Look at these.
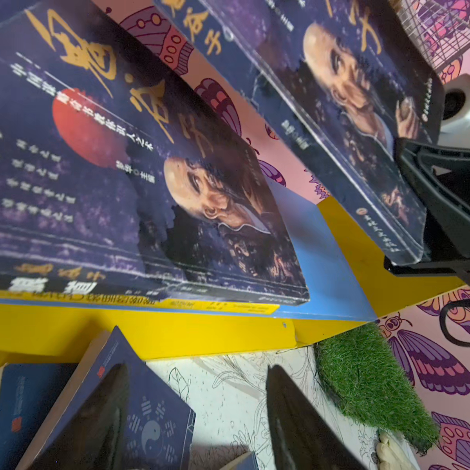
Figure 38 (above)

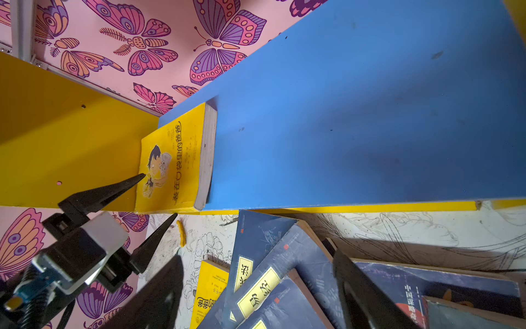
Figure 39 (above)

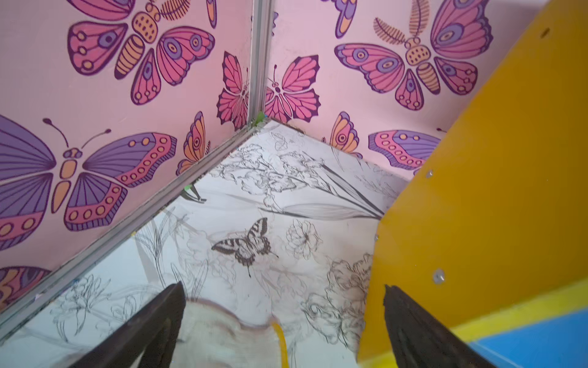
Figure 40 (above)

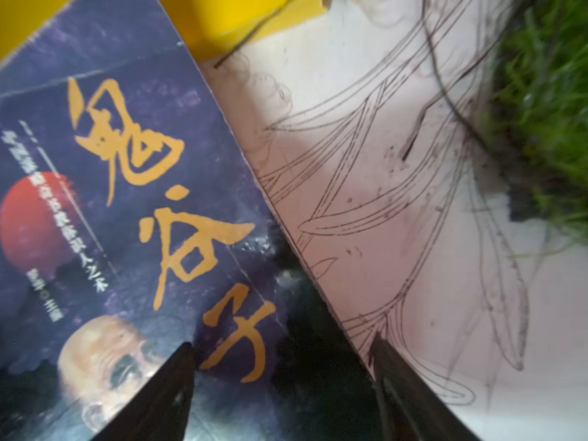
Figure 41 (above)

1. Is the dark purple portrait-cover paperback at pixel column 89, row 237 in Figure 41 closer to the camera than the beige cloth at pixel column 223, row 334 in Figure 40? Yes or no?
yes
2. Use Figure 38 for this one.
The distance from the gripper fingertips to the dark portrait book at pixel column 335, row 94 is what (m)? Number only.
0.140
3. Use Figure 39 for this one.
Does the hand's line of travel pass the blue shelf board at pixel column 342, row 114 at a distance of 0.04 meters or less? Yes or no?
no
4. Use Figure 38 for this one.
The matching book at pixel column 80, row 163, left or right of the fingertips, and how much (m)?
left: 0.048
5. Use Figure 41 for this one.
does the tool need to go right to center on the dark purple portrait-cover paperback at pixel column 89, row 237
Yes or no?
no
